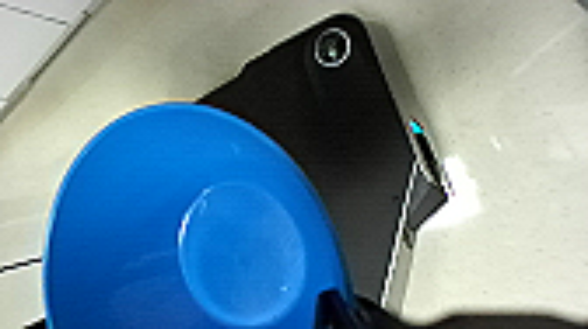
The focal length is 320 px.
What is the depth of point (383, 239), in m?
0.42
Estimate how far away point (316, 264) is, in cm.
16.2
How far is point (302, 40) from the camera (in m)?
0.49
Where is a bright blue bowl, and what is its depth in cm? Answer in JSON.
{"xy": [194, 243], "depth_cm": 19.7}
